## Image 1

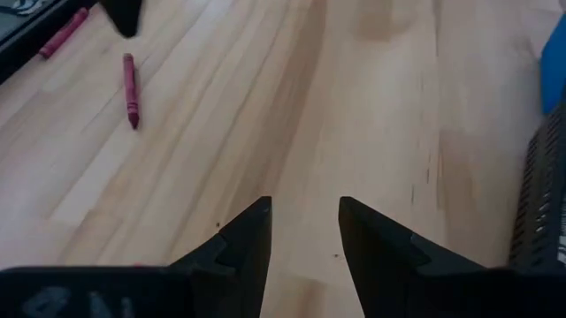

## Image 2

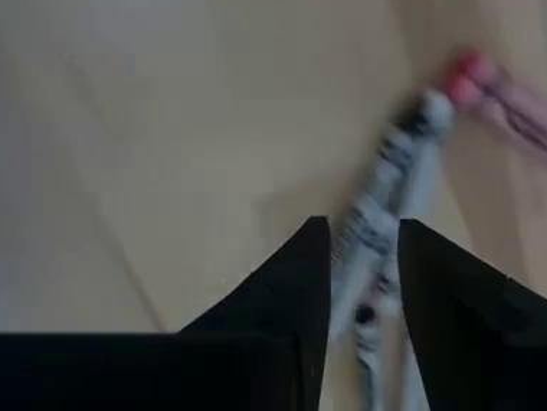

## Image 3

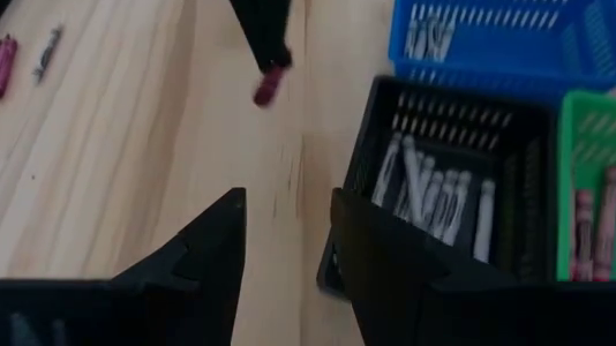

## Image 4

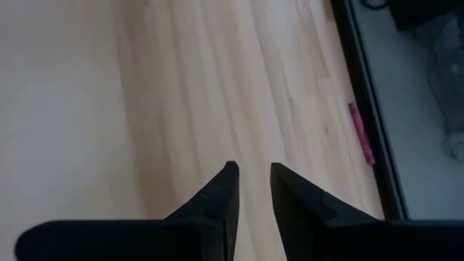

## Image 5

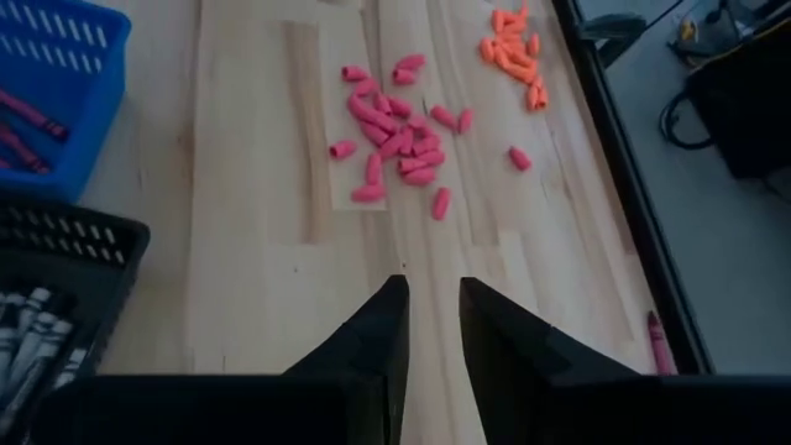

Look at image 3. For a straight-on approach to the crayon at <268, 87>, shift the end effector 0.3 inches to the left and 0.9 inches up.
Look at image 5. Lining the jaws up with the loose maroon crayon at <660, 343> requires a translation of 8.6 inches to the right and 6.5 inches down.
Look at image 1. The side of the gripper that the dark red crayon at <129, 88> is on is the left.
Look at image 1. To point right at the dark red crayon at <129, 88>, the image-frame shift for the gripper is up.
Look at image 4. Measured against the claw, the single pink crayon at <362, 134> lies right.
